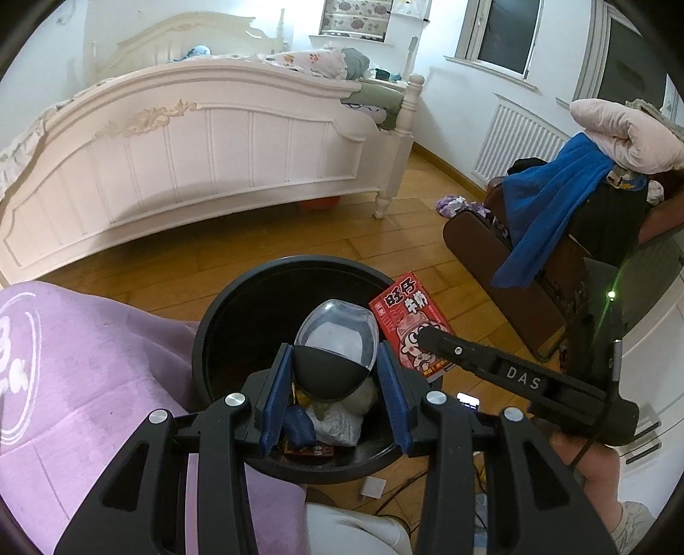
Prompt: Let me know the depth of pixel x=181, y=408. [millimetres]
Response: Somewhere near 123 millimetres.

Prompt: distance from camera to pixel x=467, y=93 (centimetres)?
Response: The camera is 137.1 centimetres from pixel x=467, y=93.

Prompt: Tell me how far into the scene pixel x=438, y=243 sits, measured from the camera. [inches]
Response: Estimated at 47.8 inches.

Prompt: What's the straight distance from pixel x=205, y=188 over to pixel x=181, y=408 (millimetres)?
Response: Around 837 millimetres, point to point.

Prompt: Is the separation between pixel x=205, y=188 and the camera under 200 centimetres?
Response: Yes

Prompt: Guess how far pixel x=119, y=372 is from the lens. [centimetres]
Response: I'd estimate 11.3 centimetres.

